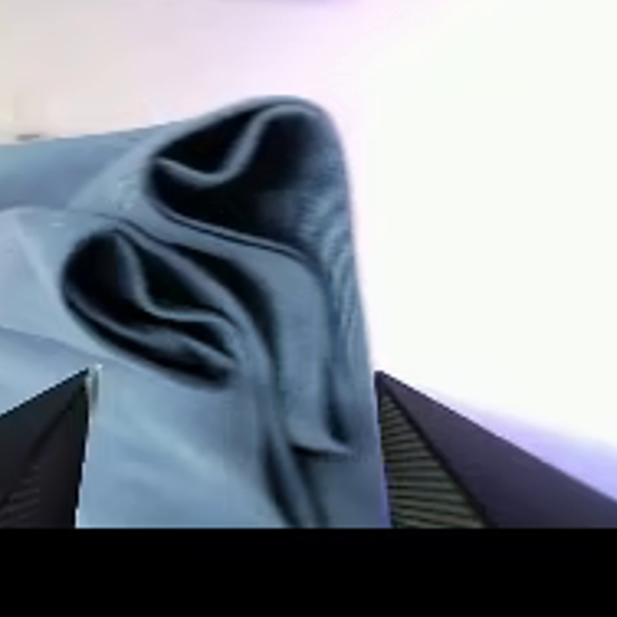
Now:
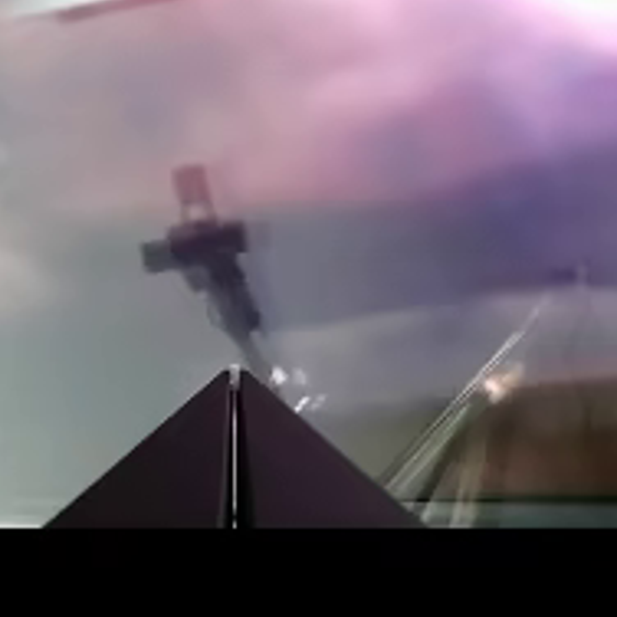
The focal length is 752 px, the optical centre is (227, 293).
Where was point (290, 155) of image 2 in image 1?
out of view
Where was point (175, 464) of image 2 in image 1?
on the gripper
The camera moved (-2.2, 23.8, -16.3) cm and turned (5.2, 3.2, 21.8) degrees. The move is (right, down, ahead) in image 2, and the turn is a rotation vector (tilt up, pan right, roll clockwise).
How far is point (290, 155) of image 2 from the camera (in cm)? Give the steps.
In image 1: out of view, so can't triangulate
Estimated depth: about 42.1 cm
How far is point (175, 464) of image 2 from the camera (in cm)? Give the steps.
In image 1: it moves with the camera, so can't triangulate
Estimated depth: about 14.0 cm
